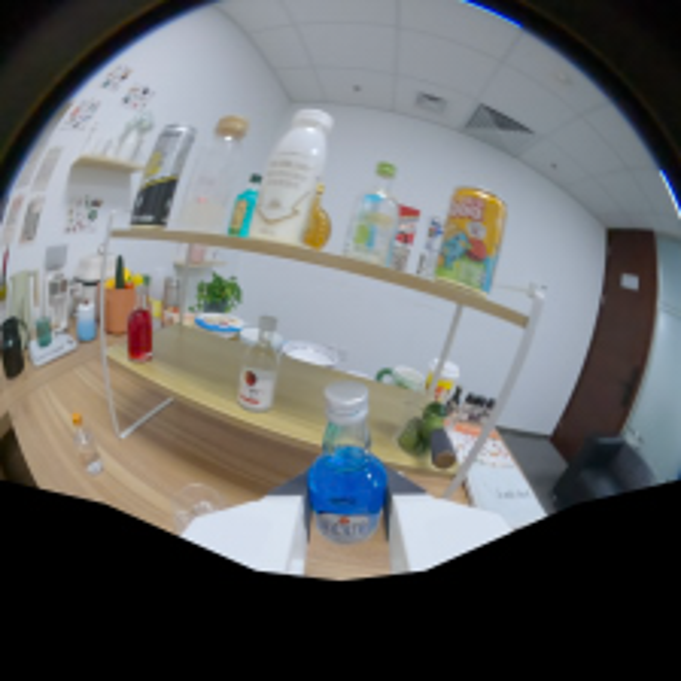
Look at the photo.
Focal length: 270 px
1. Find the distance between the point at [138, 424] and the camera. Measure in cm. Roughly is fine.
Approximately 35 cm.
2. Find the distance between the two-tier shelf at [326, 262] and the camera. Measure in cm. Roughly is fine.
Approximately 20 cm.
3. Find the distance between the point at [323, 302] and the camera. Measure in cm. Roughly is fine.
Approximately 210 cm.
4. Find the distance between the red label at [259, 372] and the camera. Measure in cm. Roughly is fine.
Approximately 25 cm.
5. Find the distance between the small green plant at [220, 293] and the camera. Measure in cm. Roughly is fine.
Approximately 140 cm.
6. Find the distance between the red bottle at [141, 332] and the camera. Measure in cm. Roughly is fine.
Approximately 26 cm.
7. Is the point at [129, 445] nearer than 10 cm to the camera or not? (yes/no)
no
